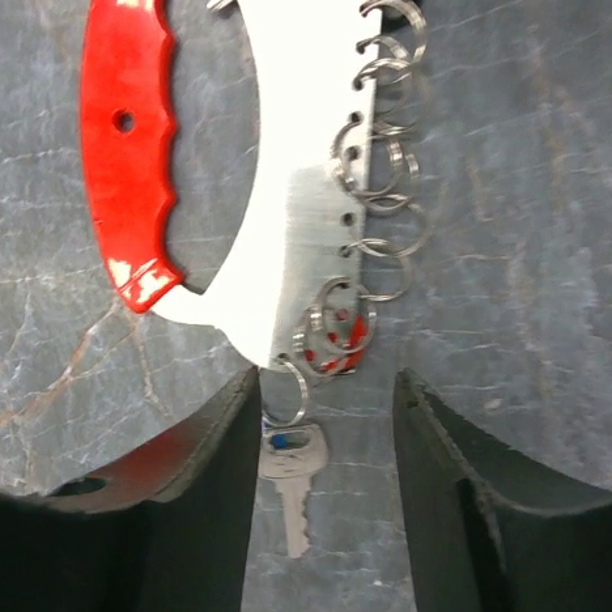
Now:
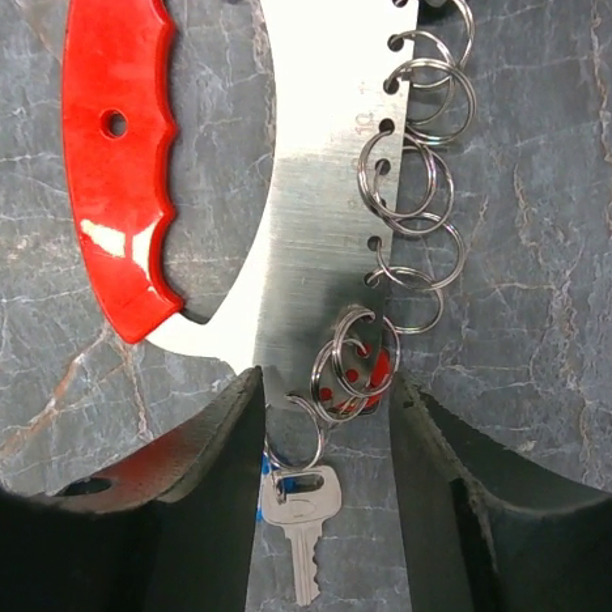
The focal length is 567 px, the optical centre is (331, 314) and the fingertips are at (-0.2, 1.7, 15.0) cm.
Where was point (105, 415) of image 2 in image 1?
[114, 380]
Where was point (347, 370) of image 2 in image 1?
[327, 332]
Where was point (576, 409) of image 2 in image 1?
[535, 369]
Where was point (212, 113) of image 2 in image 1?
[207, 111]
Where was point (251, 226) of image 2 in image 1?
[241, 209]
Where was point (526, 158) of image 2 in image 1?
[478, 145]
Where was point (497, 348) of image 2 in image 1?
[462, 313]
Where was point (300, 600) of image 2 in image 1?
[291, 554]
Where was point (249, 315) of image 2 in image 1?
[240, 288]
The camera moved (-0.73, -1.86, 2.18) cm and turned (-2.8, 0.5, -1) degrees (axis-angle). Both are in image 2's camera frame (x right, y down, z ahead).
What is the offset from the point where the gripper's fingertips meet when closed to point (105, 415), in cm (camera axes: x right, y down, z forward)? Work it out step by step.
Match in image 1: (114, 380)
Lens distortion: small
Corrected for the turn = (114, 380) rotated by (2.8, -0.5, 1) degrees = (108, 348)
Parallax in y = 348 - 415 = -67 px
Pixels from centre = 348 - 314 = 34 px
Depth = (focal length * move down - pixels from centre * move ahead) / parallax = (567 * (-1.86) - 34 * 2.18) / (-67) = (-1054.62 - 74.12) / (-67) = -1128.74 / (-67) = 16.8 cm
Right of the camera = (x - centre x) * depth / focal length = (105 - 331) * 16.8 / 567 = -6.7 cm
Down from the camera = (y - centre y) * depth / focal length = (415 - 314) * 16.8 / 567 = 3.0 cm
From the fingertips = (right, down, depth) - fingertips = (-6.7, 3.0, 16.8) - (-0.2, 1.7, 15.0) = (-6.5, 1.3, 1.8) cm
Would the fingertips close on that exact spot? no
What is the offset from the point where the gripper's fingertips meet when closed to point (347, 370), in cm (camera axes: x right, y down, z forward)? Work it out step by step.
Match in image 1: (327, 332)
Lens distortion: small
Corrected for the turn = (327, 332) rotated by (2.8, -0.5, 1) degrees = (322, 304)
Parallax in y = 304 - 370 = -66 px
Pixels from centre = 304 - 314 = -10 px
Depth = (focal length * move down - pixels from centre * move ahead) / parallax = (567 * (-1.86) - (-10) * 2.18) / (-66) = (-1054.62 - (-21.8)) / (-66) = -1032.82 / (-66) = 15.6 cm
Right of the camera = (x - centre x) * depth / focal length = (347 - 331) * 15.6 / 567 = 0.4 cm
Down from the camera = (y - centre y) * depth / focal length = (370 - 314) * 15.6 / 567 = 1.5 cm
From the fingertips = (right, down, depth) - fingertips = (0.4, 1.5, 15.6) - (-0.2, 1.7, 15.0) = (0.6, -0.2, 0.6) cm
Would the fingertips close on that exact spot? maybe
